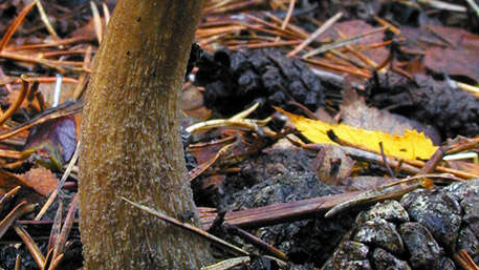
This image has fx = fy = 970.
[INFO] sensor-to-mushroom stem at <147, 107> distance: 227 millimeters.
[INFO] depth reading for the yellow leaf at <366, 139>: 302 millimeters.
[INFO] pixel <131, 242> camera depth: 229 millimeters.
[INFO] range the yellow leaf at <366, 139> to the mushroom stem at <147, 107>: 99 millimeters.
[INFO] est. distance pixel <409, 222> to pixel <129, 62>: 77 millimeters.
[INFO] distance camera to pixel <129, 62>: 223 millimeters.
